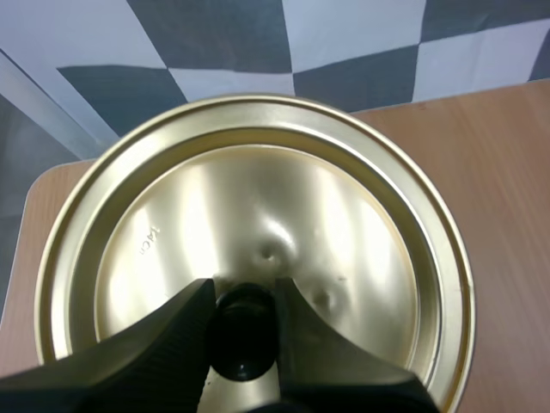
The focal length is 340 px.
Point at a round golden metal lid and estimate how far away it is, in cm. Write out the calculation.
Pixel: (235, 189)
Opposite edges: (60, 215), (468, 266)
Size in pixels = √((468 - 60)² + (266 - 215)²) = 411 px
Physical size ≈ 17.8 cm
Distance from the camera = focal length · physical size / size in pixels = 340 · 17.8 / 411 = 14.7 cm
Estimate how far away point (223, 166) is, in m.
0.16
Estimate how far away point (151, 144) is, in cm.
15.4
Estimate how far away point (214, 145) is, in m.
0.16
